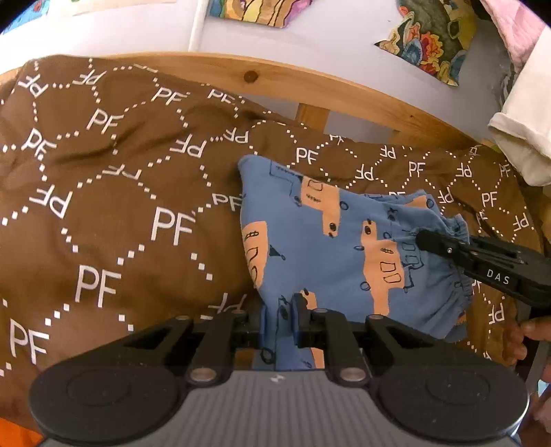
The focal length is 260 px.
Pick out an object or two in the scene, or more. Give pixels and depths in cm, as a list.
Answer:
- wooden bed rail (310, 86): 32.7 cm
- brown bedspread (114, 193): 16.2 cm
- ruffled waistband (458, 282): 19.5 cm

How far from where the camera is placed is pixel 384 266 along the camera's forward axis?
0.210 meters

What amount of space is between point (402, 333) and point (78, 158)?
9.67 inches

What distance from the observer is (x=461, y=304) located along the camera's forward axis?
18.7 cm

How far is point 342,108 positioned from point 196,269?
0.333 meters

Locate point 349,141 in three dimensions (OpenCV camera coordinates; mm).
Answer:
(110, -155, 371)

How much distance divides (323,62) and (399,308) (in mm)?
397

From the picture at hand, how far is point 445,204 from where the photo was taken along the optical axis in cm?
34.7

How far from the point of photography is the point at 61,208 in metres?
0.131

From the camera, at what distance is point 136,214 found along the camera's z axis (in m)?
0.165

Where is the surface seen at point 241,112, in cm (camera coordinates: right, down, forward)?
(-4.6, -15.6, 28.5)

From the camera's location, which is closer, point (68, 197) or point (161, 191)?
point (68, 197)

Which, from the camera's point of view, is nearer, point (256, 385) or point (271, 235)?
point (256, 385)

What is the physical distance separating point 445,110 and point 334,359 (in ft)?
2.033

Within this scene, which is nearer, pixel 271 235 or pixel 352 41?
pixel 271 235

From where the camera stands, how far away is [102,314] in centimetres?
13.3

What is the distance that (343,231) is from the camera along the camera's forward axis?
223 mm

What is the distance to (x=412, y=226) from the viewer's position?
22.9 cm
